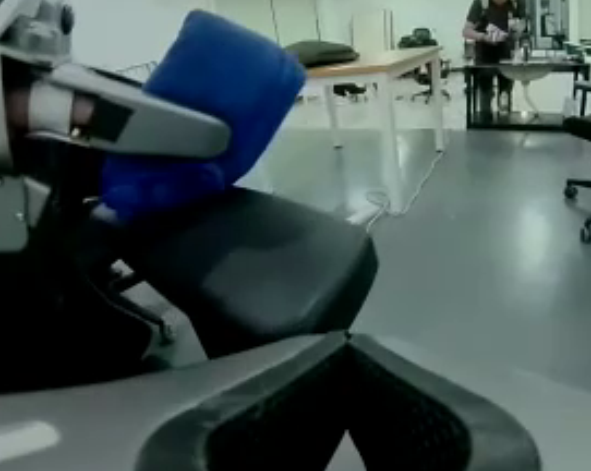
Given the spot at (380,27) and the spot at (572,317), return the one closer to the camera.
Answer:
spot at (572,317)
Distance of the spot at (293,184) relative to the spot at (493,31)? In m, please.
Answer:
2.08
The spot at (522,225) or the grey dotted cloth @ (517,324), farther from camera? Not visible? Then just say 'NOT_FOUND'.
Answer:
NOT_FOUND
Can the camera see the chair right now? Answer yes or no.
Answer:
yes
